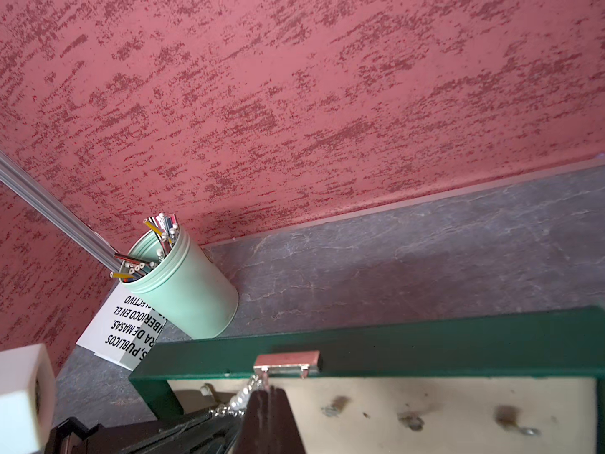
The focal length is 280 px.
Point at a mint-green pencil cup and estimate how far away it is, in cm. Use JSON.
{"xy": [187, 289], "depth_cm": 39.0}
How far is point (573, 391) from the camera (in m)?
0.109
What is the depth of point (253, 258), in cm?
52.6
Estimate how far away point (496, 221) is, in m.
0.353
